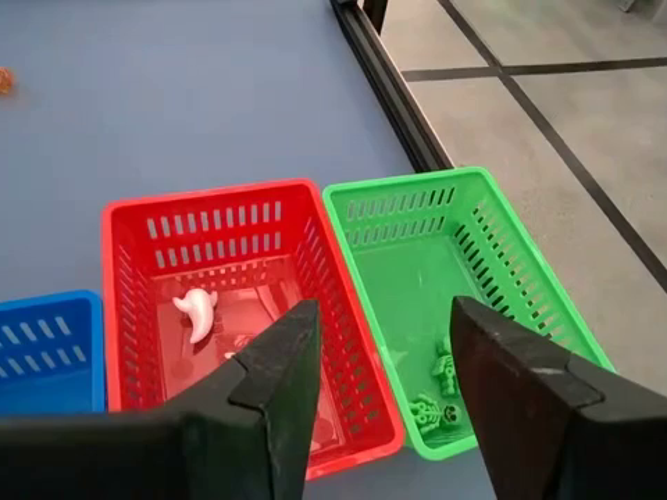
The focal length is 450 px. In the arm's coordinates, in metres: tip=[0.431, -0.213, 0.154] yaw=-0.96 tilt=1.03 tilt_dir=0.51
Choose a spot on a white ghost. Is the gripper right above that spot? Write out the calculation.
White ghost: at (198, 313)
Where the gripper would land: (310, 470)
Error right in the image ≈ -0.068 m
Error up in the image ≈ 0.074 m
Image right, in the arm's axes = (cos(yaw), sin(yaw)) = (cos(-0.96), sin(-0.96)) = (0.574, -0.819)
Image up, in the arm's axes = (-sin(yaw), cos(yaw)) = (0.819, 0.574)
Move = error right × image right + error up × image up = -0.068 × (0.574, -0.819) + 0.074 × (0.819, 0.574) = (0.022, 0.098) m
New position = tip + move = (0.431, -0.213) + (0.022, 0.098) = (0.453, -0.115) m
Distance to move = √(0.022² + 0.098²) = 0.100 m
Lined up (within 0.02 m)? 0.100 ≥ 0.02, so no
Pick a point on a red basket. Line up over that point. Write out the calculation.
Red basket: at (231, 313)
Where the gripper would land: (310, 470)
Error right in the image ≈ -0.051 m
Error up in the image ≈ 0.082 m
Image right, in the arm's axes = (cos(yaw), sin(yaw)) = (cos(-0.96), sin(-0.96)) = (0.574, -0.819)
Image up, in the arm's axes = (-sin(yaw), cos(yaw)) = (0.819, 0.574)
Move = error right × image right + error up × image up = -0.051 × (0.574, -0.819) + 0.082 × (0.819, 0.574) = (0.038, 0.089) m
New position = tip + move = (0.431, -0.213) + (0.038, 0.089) = (0.469, -0.124) m
Distance to move = √(0.038² + 0.089²) = 0.097 m
Already lined up (within 0.02 m)? 0.097 ≥ 0.02, so no
